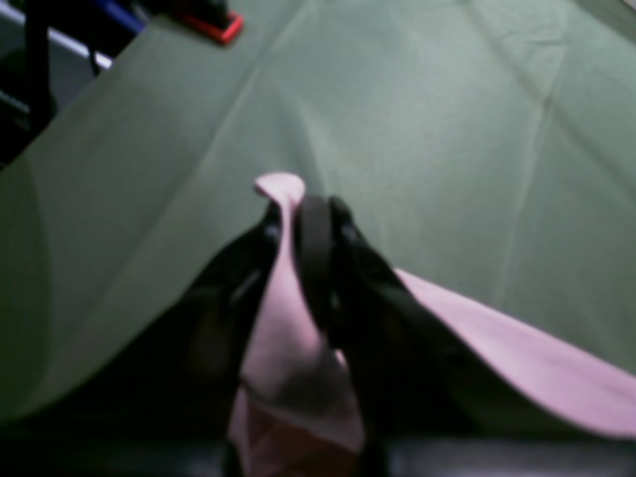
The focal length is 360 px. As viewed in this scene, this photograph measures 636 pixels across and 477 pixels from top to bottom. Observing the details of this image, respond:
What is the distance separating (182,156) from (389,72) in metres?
0.193

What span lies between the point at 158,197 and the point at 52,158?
0.076 metres

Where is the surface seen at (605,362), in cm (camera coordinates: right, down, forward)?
(20.8, 9.0, 26.8)

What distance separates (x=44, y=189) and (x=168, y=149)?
0.275 ft

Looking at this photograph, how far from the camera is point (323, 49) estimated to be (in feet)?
1.017

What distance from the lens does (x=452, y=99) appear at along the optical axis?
325mm

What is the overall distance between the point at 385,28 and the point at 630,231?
27.5 cm

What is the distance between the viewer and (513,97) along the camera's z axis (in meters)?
0.341

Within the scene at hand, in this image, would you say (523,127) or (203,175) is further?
(523,127)

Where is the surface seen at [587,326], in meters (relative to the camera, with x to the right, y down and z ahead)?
(0.200, 0.065, 0.275)

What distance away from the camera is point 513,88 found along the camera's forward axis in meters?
0.346

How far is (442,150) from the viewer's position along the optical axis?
30.3 cm

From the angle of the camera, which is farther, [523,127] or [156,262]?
[523,127]

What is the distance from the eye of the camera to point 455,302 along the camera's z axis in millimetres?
252

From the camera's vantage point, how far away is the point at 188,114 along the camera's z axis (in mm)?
264

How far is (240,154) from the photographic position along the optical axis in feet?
0.864

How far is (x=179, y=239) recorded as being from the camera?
23.4 centimetres

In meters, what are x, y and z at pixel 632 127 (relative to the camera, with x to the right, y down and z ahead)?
(0.303, -0.107, 0.361)

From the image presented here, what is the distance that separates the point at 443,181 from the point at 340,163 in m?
0.084

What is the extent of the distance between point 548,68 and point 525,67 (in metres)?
0.027

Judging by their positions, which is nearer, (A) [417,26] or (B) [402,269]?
(B) [402,269]
